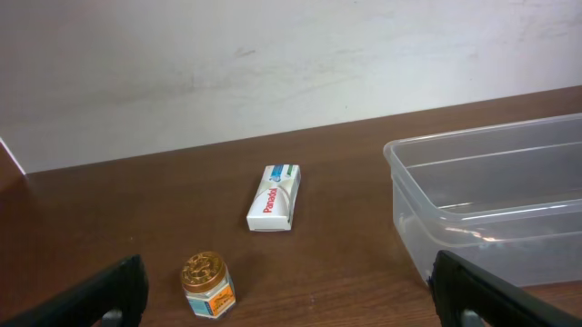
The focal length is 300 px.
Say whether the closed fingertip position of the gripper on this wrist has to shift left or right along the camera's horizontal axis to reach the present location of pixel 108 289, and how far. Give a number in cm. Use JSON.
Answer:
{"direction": "left", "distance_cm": 4.7}

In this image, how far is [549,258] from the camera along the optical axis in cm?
23.7

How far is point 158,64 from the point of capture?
54.2 centimetres

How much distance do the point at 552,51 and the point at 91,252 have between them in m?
0.878

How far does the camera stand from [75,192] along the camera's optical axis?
52.3 cm

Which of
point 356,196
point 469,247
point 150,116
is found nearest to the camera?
point 469,247

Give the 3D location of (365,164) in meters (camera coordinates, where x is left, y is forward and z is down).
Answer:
(-0.116, 0.470, 0.001)

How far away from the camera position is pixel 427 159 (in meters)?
0.319

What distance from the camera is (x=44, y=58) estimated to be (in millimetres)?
524

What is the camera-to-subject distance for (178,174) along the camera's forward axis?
525 mm

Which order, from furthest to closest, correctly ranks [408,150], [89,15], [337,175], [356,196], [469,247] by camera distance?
[89,15], [337,175], [356,196], [408,150], [469,247]

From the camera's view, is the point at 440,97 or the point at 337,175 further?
the point at 440,97

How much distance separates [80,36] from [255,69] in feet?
1.017

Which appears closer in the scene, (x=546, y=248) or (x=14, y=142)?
(x=546, y=248)

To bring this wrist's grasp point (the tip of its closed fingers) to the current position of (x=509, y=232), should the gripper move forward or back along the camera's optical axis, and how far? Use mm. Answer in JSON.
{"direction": "forward", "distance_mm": 121}

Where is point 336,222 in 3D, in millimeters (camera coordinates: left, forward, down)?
(-55, 363, 72)

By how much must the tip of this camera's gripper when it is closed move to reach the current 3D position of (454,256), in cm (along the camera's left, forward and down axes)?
(-4.9, -0.8, -0.6)

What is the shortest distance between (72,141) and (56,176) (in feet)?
0.251

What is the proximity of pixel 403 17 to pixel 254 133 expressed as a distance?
14.17 inches

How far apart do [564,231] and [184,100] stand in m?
0.576

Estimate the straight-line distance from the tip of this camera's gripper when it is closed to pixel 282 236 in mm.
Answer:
266

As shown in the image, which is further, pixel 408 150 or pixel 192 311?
pixel 408 150

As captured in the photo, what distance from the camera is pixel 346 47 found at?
55.4 cm

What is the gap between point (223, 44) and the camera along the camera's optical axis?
535 mm

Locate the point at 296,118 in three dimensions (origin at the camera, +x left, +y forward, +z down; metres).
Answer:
(-0.008, 0.612, -0.094)

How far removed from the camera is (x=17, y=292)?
332 mm

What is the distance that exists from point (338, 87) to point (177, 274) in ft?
1.445
